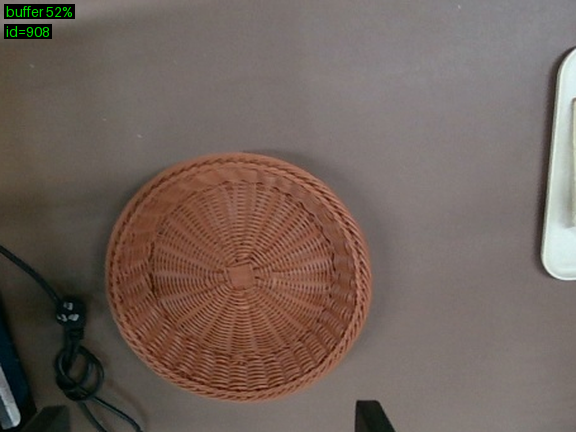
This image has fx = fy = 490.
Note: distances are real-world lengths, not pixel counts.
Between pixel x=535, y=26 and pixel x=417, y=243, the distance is twenty-six centimetres.
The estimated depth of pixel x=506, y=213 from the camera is fifty-eight centimetres.
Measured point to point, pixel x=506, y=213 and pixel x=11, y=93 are fifty-eight centimetres apart.
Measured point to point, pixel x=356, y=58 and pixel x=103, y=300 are forty-two centimetres apart.
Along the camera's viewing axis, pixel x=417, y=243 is fifty-nine centimetres out.
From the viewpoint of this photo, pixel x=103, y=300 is sixty-one centimetres away.
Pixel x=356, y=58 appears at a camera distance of fifty-four centimetres.
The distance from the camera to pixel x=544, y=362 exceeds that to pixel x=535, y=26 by nine centimetres.
